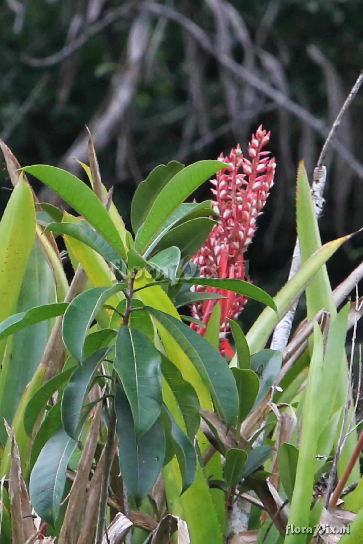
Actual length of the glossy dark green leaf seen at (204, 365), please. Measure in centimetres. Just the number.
15.3
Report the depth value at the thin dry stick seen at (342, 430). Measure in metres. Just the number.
1.150
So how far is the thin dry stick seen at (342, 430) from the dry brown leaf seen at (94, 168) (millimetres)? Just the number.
484
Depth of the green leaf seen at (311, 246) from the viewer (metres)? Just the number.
1.414
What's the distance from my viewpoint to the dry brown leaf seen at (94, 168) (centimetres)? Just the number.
132.0
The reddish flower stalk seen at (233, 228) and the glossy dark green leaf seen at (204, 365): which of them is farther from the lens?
reddish flower stalk
